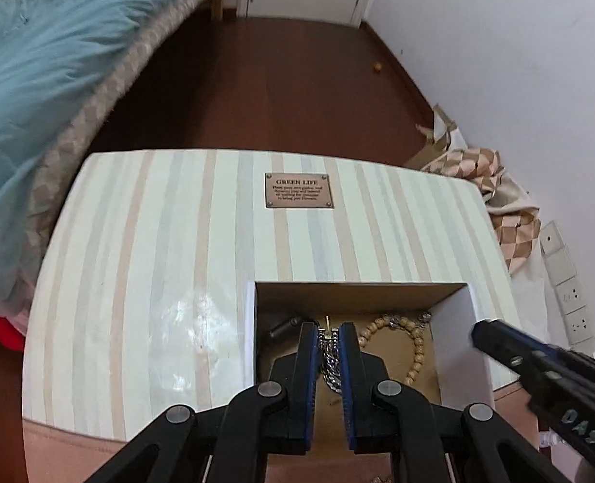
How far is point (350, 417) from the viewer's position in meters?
0.067

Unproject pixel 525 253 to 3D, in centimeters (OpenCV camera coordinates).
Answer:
(57.2, 2.4, 58.9)

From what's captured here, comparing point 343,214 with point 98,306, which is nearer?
point 98,306

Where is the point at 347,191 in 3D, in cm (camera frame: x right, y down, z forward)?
(5.7, -5.9, 33.9)

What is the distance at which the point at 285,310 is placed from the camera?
0.784ft

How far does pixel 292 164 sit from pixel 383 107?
111.9cm

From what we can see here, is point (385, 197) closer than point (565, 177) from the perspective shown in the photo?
Yes

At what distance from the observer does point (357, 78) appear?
53.35 inches

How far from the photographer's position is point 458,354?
0.708 ft

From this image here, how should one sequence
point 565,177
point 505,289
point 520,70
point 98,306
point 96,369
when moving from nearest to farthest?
point 96,369
point 98,306
point 505,289
point 565,177
point 520,70

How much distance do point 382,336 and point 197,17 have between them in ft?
7.730

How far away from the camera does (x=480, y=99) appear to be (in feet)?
2.797

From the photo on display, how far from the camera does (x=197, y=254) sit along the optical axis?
0.276 meters

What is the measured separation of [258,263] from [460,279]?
22.4cm

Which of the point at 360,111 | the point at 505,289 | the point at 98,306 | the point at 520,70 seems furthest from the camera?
the point at 360,111

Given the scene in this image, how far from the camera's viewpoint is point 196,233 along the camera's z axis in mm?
287

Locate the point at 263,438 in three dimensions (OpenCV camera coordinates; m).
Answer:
(-0.009, 0.047, 0.060)

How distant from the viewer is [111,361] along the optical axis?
0.695ft

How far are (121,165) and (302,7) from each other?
2.142m

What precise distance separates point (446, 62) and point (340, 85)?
521 millimetres

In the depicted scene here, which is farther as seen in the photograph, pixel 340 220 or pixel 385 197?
pixel 385 197

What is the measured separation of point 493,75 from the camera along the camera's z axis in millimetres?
757

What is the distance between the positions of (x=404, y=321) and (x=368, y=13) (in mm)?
2361
